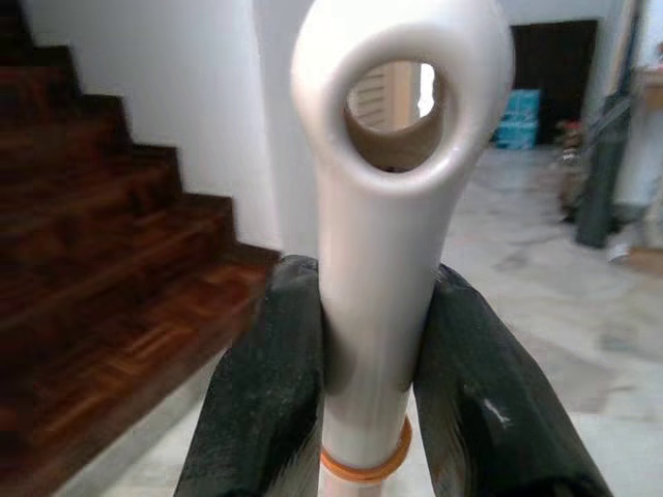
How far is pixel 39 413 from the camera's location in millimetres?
825

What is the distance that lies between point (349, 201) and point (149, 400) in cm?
98.1

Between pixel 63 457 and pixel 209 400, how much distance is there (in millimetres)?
948

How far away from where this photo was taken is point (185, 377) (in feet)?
3.20

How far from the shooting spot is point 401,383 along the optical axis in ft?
0.27

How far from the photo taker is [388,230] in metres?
0.06

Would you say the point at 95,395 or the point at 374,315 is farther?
the point at 95,395

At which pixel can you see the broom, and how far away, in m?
(388,258), 0.065 m

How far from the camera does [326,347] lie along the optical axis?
83mm

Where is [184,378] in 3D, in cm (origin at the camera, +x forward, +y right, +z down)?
(97.2, -34.8, 30.5)

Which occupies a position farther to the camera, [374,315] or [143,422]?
[143,422]

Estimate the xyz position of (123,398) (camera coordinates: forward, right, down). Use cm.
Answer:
(85.4, -43.0, 30.8)

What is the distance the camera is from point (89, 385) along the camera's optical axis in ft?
2.85

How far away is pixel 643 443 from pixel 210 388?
43.56 inches

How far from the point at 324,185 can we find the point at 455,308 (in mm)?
29

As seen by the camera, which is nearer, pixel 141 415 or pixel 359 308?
pixel 359 308

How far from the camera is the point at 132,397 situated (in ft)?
2.83

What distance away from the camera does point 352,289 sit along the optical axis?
2.82 inches
